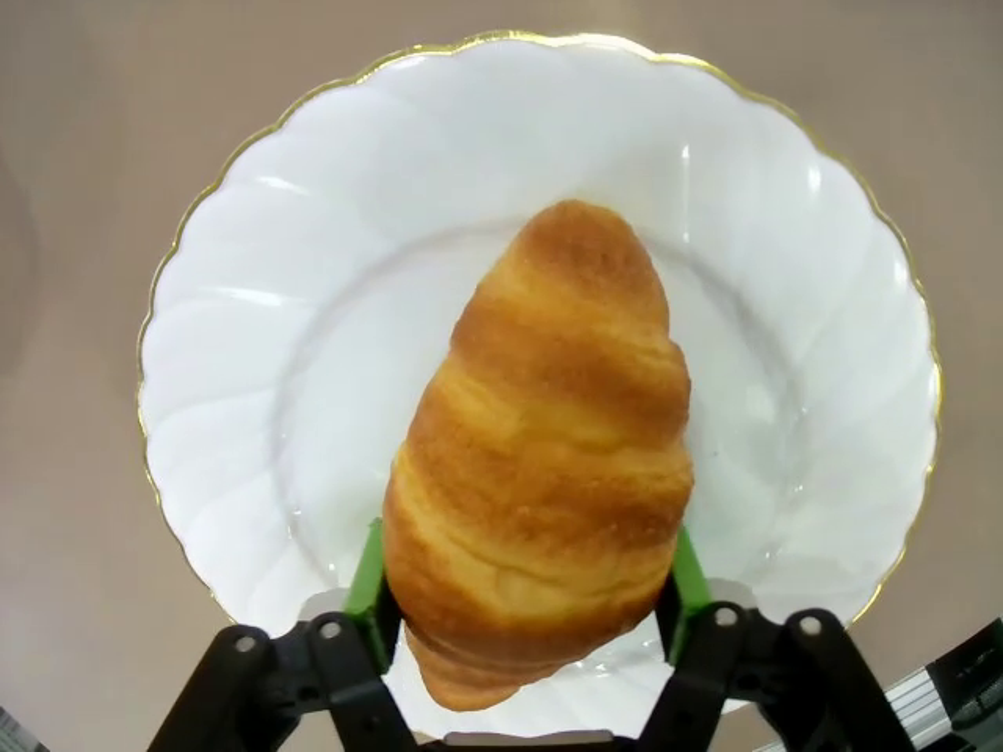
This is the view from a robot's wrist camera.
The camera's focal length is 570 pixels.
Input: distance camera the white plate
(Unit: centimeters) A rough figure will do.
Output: 13
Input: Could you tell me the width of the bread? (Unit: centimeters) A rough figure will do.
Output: 5
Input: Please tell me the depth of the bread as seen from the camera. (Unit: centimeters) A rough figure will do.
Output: 9
